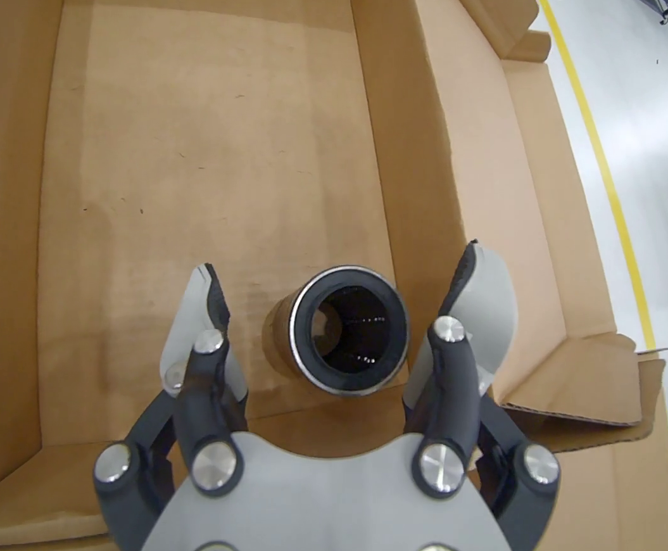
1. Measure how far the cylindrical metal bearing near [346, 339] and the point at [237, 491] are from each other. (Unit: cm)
12.6 cm.
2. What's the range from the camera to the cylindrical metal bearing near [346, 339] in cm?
18.0 cm.
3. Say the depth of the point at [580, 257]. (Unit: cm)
29.5 cm.
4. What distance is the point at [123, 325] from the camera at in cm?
16.2 cm.
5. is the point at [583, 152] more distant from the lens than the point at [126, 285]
Yes.
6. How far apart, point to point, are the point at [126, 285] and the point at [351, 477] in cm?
16.0 cm.
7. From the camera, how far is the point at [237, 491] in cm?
5.6 cm.
